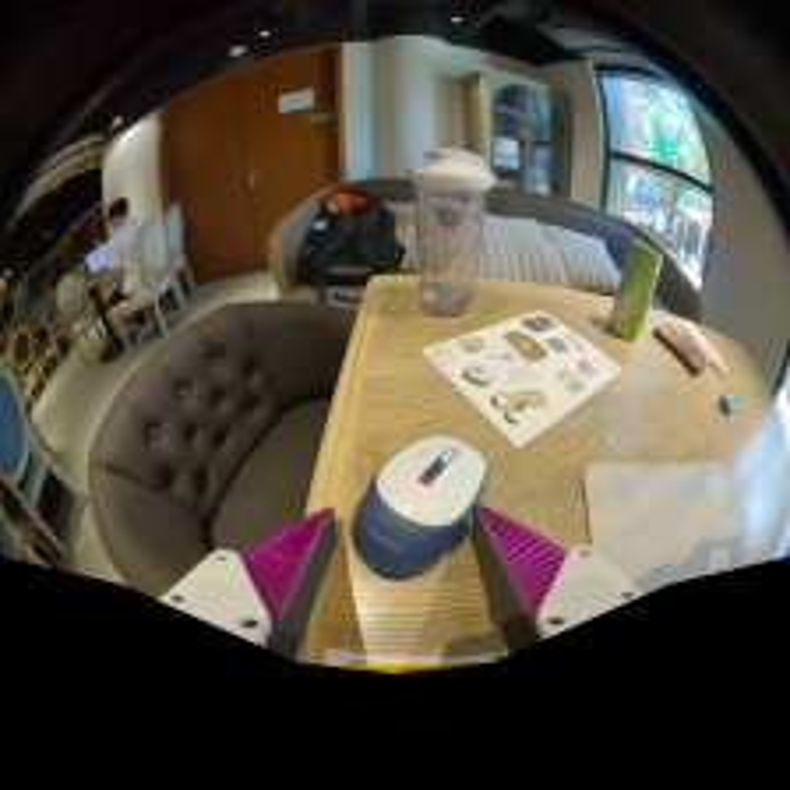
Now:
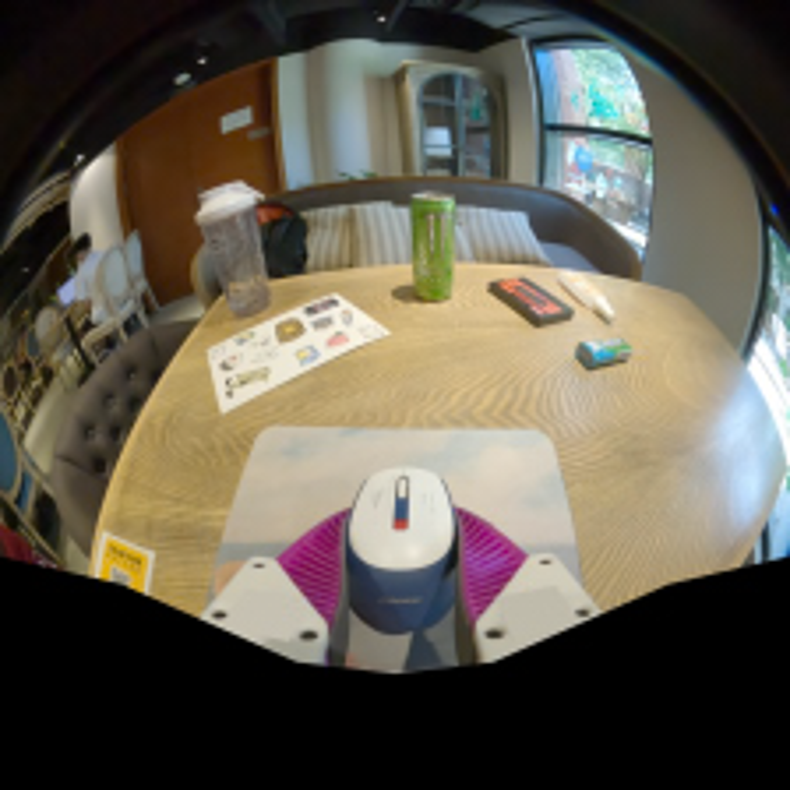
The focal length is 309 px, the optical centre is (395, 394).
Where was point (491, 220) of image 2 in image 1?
[579, 245]
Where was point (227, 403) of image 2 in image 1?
[516, 433]
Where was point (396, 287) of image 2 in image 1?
[590, 317]
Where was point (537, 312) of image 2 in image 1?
[692, 362]
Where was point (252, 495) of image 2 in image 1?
[607, 540]
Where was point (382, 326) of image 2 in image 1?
[611, 360]
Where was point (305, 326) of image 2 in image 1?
[541, 345]
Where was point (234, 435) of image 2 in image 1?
[551, 475]
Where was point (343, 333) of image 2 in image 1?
[586, 361]
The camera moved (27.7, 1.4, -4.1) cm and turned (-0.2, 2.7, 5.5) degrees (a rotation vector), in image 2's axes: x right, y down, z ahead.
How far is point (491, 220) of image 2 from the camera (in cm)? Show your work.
In image 1: (579, 245)
Lens distortion: too large to triangulate
Depth by eye ~ 113.5 cm
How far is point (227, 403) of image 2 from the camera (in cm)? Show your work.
In image 1: (516, 433)
Lens distortion: too large to triangulate
Depth by eye ~ 29.9 cm
